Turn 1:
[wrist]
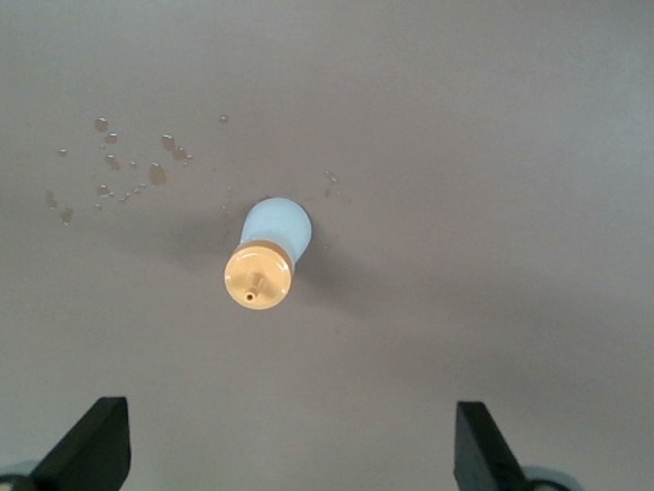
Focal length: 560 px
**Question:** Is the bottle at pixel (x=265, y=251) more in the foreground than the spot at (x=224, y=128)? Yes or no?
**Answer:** Yes

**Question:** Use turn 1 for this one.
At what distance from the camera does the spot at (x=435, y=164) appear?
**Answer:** 574 millimeters

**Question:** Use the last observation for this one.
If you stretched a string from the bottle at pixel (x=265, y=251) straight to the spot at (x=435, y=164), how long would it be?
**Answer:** 227 millimeters

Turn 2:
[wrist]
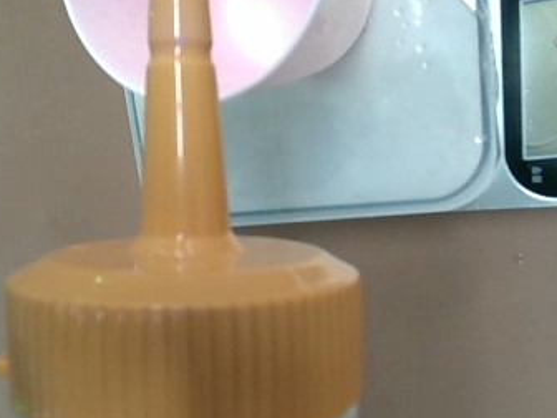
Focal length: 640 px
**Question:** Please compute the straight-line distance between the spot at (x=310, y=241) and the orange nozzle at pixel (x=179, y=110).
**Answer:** 182 millimeters

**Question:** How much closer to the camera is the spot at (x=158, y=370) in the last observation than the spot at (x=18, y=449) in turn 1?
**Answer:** 605 millimeters

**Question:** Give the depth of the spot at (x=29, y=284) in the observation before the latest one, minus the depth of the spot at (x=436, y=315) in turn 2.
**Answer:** 348 millimeters

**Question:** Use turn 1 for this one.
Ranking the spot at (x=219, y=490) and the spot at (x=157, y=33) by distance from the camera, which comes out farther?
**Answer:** The spot at (x=219, y=490)

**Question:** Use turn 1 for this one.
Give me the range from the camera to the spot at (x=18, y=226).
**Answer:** 612 millimeters

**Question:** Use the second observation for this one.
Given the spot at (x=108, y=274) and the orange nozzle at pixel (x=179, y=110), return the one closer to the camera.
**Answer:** The spot at (x=108, y=274)

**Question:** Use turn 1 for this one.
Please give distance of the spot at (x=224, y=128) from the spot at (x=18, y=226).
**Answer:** 256 millimeters

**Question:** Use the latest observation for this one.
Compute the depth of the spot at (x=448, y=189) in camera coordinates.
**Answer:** 235 millimeters

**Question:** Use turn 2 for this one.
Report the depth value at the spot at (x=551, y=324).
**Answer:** 264 millimeters

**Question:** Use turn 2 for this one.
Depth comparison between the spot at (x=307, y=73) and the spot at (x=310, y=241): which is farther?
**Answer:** The spot at (x=310, y=241)

